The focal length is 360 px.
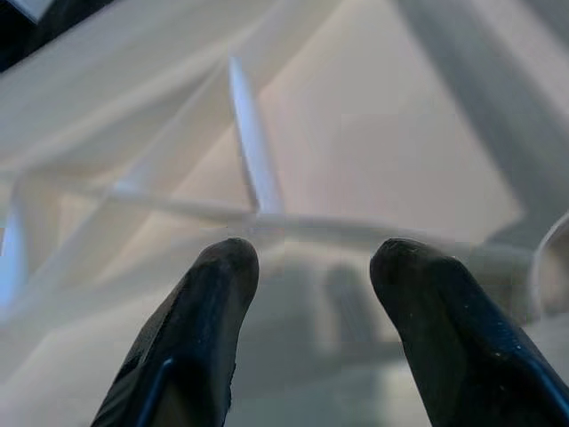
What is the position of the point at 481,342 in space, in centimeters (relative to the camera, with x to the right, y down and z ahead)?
(3.2, 2.2, 5.9)

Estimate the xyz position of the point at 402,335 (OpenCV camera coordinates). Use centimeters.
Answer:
(2.9, 3.2, 9.1)

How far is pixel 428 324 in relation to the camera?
7.3 cm

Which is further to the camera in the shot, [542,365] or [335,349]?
[335,349]

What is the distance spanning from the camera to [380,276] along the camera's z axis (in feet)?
0.325

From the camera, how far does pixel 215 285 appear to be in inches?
2.87

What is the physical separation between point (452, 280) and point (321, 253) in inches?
2.78

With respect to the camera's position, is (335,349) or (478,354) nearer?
(478,354)

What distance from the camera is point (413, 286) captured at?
3.13 inches

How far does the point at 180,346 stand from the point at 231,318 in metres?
0.017

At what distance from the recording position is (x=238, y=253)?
3.47 inches

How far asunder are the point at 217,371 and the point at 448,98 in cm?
14.1

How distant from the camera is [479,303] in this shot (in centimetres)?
6.5

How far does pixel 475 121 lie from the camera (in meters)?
0.142

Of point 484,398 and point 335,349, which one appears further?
point 335,349

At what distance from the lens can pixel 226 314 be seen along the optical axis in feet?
0.236

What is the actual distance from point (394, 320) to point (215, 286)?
0.165ft

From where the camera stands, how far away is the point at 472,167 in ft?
0.441

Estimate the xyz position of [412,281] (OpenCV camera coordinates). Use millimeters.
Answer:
(28, 16, 80)
